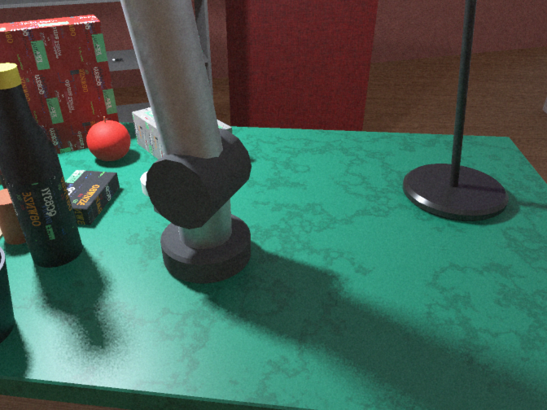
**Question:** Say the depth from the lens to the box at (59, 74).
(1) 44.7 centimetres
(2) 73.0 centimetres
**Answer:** 2

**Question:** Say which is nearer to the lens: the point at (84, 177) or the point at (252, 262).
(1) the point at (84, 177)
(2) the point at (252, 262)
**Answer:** 2

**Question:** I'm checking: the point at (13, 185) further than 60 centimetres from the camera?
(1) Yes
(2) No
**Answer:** 2

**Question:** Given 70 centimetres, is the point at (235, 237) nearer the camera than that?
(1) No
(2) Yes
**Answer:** 2

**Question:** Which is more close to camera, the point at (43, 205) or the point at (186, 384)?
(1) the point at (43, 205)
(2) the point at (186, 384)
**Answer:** 2

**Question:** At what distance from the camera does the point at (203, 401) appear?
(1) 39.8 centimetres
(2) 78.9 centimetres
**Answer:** 1

